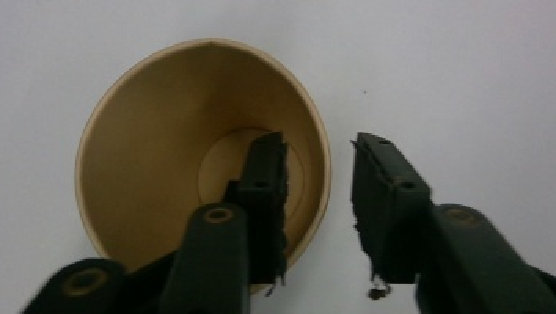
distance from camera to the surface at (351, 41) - 0.178 metres
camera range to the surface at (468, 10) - 0.173 metres
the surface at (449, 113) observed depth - 0.169 metres
